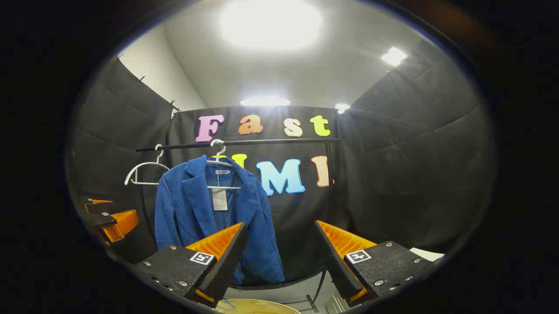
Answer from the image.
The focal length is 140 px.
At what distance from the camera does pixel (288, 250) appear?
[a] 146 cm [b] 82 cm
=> b
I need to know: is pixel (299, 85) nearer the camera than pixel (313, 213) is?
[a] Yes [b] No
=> b
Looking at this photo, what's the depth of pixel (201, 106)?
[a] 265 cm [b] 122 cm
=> a
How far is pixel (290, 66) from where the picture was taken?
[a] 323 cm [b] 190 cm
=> b
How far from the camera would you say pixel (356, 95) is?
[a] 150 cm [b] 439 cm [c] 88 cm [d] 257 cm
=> d
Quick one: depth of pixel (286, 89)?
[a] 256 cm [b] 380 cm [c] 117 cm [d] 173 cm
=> a
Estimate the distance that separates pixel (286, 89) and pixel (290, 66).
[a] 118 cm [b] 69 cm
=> b
